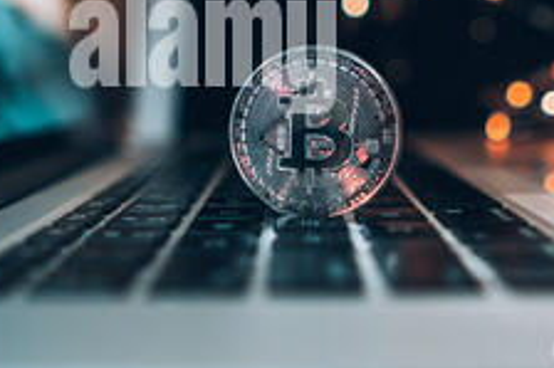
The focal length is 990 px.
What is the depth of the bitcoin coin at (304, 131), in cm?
23.3
